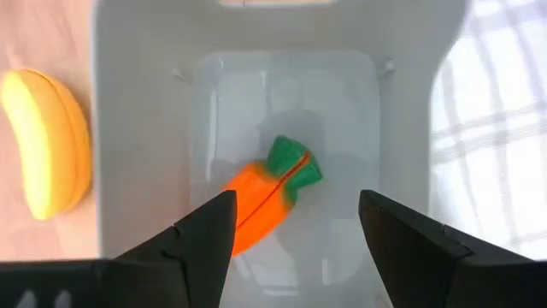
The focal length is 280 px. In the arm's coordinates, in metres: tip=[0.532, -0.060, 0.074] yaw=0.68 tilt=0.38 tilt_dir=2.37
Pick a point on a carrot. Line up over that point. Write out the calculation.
Carrot: at (273, 196)
Going straight down, the gripper lands at: (298, 194)
Error right in the picture ≈ -0.014 m
Error up in the picture ≈ 0.000 m
Picture right, in the arm's axes = (cos(yaw), sin(yaw)) = (cos(0.68), sin(0.68)) = (0.778, 0.629)
Picture up, in the arm's axes = (-sin(yaw), cos(yaw)) = (-0.629, 0.778)
Move = error right × picture right + error up × picture up = -0.014 × (0.778, 0.629) + 0.000 × (-0.629, 0.778) = (-0.011, -0.009) m
Goal = tip + move = (0.532, -0.060) + (-0.011, -0.009) = (0.521, -0.069) m
Length of the move = √((-0.011)² + (-0.009)²) = 0.014 m
Lined up already (within 0.02 m)? 0.014 < 0.02, so yes
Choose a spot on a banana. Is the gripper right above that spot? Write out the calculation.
Banana: at (47, 140)
Going straight down, the gripper lands at: (298, 194)
Error right in the picture ≈ -0.145 m
Error up in the picture ≈ 0.031 m
Picture right, in the arm's axes = (cos(yaw), sin(yaw)) = (cos(0.68), sin(0.68)) = (0.778, 0.629)
Picture up, in the arm's axes = (-sin(yaw), cos(yaw)) = (-0.629, 0.778)
Move = error right × picture right + error up × picture up = -0.145 × (0.778, 0.629) + 0.031 × (-0.629, 0.778) = (-0.132, -0.067) m
Goal = tip + move = (0.532, -0.060) + (-0.132, -0.067) = (0.400, -0.127) m
Length of the move = √((-0.132)² + (-0.067)²) = 0.148 m
Lined up (within 0.02 m)? 0.148 ≥ 0.02, so no
